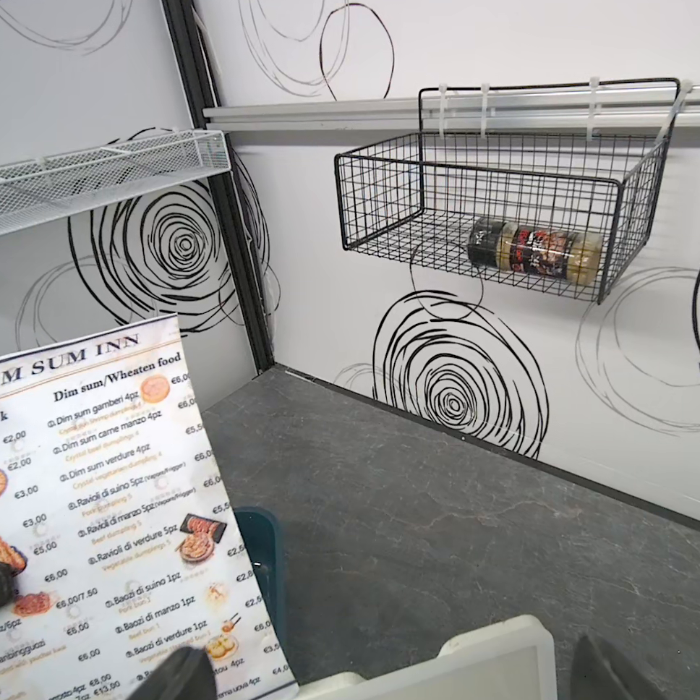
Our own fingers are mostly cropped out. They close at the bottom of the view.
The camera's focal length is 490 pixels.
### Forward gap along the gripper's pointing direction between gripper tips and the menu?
11.9 cm

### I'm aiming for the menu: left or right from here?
left

